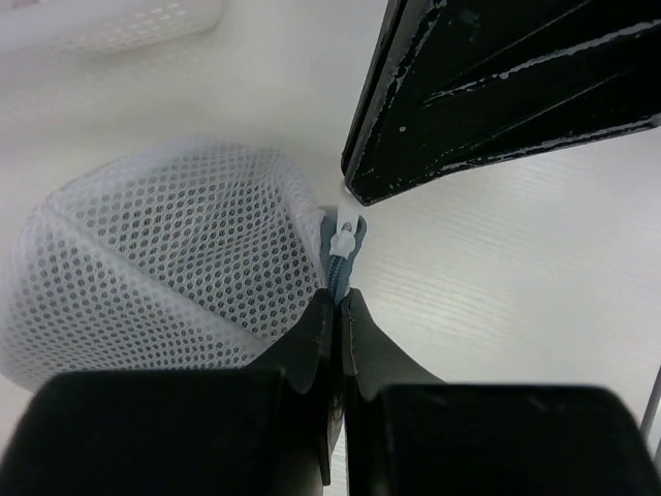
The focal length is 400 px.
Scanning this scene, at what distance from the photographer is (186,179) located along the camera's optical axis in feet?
0.537

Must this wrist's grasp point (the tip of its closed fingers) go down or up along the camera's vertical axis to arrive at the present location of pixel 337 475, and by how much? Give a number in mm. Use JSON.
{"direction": "down", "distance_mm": 148}

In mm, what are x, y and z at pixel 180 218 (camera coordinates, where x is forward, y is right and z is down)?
(158, -61, -12)

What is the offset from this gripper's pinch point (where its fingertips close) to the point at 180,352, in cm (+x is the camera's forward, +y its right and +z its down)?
(0.5, -6.1, 2.1)

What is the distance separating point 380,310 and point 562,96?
21.6cm

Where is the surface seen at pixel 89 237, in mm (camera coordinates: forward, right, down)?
(144, -89, -4)

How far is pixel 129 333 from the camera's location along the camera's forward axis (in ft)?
0.504

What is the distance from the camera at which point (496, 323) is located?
0.966 ft

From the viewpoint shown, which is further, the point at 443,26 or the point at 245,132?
the point at 245,132

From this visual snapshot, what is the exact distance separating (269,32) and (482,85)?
24.7 cm

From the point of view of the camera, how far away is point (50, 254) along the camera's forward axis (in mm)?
142

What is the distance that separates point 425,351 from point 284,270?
0.177 metres

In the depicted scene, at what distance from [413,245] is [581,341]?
14.3 centimetres

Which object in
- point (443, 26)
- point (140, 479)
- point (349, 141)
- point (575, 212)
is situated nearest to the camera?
point (140, 479)

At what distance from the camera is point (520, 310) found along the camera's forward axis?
29.4cm

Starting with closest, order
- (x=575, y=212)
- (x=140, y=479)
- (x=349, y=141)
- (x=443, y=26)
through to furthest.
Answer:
(x=140, y=479)
(x=443, y=26)
(x=349, y=141)
(x=575, y=212)

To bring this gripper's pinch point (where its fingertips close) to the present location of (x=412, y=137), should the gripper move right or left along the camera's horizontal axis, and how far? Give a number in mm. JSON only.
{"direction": "right", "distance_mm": 19}

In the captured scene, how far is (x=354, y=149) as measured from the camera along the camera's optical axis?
0.117m

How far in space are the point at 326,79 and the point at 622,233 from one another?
0.244 meters

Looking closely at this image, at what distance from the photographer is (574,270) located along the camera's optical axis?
0.293 metres

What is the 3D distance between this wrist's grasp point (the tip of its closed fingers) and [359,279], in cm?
14.7

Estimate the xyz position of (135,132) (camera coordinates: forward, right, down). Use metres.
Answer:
(0.295, -0.148, -0.085)

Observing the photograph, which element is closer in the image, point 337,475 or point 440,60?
point 440,60

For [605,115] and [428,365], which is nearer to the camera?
[605,115]

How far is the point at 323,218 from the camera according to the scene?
0.450 ft

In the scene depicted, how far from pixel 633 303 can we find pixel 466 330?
12.5 cm

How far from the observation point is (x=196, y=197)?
6.40 inches
